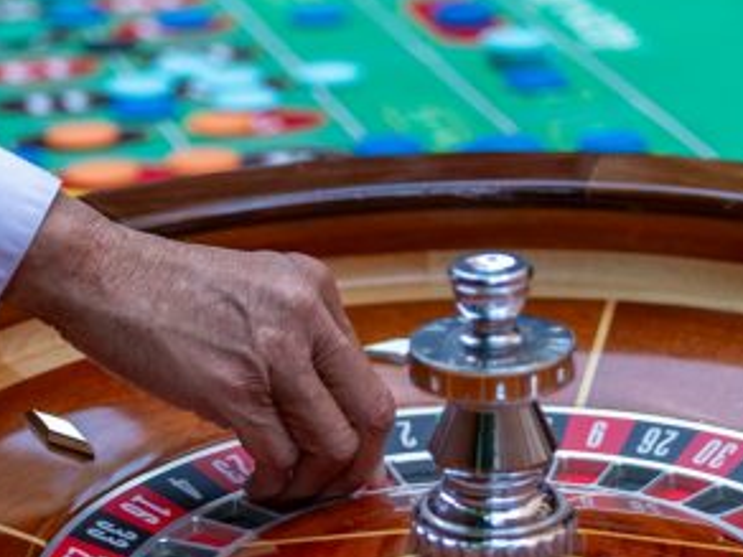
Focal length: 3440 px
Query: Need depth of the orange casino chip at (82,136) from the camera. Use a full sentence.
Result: From the viewpoint of this photo, the orange casino chip at (82,136) is 6.1 feet away.
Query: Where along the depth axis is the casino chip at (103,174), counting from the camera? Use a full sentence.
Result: Seen from the camera, the casino chip at (103,174) lies at a depth of 5.8 feet.
